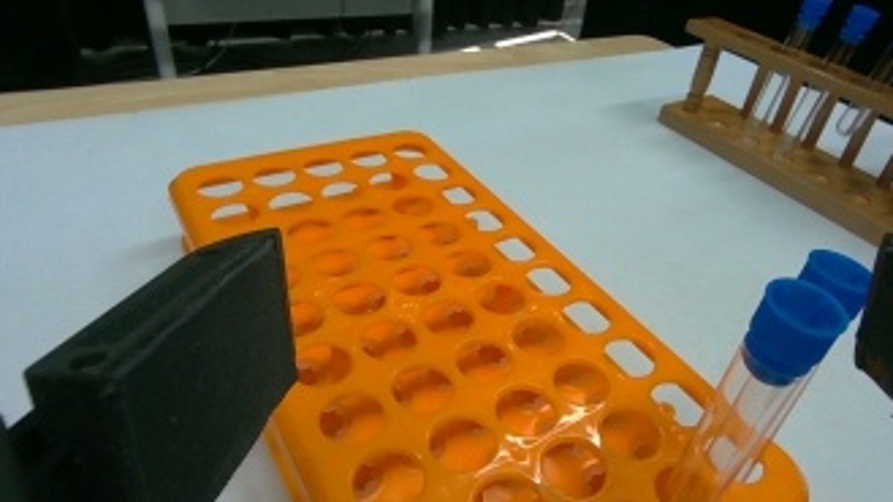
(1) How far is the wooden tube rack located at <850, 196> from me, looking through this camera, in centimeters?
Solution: Maybe 40.5 cm.
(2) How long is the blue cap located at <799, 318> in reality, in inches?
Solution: around 0.9 in
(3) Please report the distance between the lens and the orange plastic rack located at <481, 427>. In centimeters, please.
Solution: 17.2 cm from the camera.
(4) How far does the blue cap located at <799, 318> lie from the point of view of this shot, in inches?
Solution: Somewhere near 4.7 in.
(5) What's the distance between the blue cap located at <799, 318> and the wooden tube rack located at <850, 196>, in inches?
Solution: It comes to 13.2 in.
